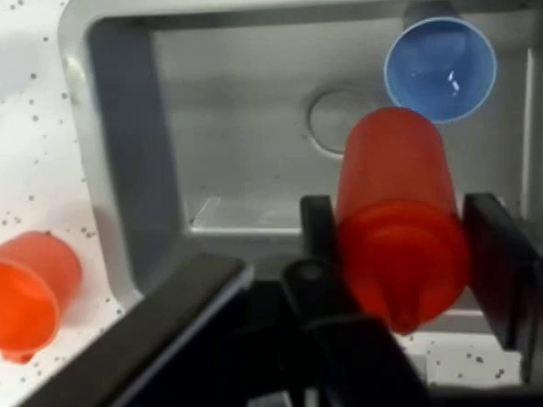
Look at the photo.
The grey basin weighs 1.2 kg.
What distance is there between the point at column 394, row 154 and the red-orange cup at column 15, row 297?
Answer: about 10in
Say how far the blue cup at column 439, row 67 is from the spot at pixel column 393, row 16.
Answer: about 2in
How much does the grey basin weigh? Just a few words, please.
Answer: It weighs 1.2 kg.
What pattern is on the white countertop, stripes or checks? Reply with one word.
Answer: Speckles
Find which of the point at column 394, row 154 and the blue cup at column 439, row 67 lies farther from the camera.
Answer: the blue cup
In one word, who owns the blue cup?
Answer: Unknown
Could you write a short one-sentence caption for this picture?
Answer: A black gripper holds a red object over a grey basin, with a blue cup and an orange-red cup nearby.
